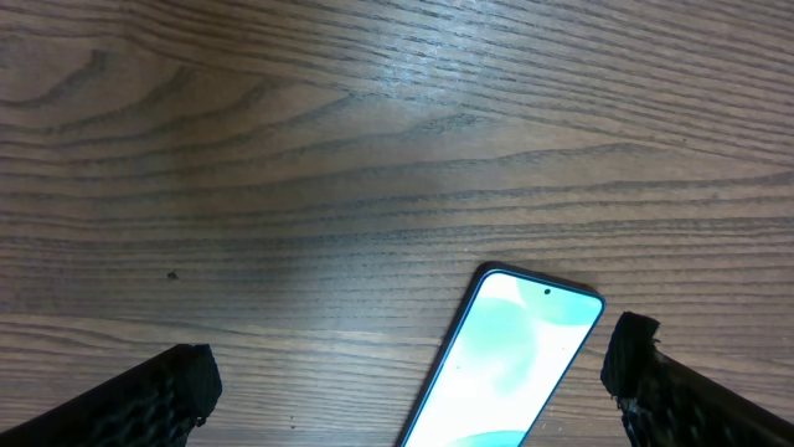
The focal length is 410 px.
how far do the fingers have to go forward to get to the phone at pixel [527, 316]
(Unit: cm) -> 9.9
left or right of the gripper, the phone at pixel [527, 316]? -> right
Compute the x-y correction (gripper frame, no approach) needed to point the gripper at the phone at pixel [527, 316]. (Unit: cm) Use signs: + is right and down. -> [6.9, 6.4]
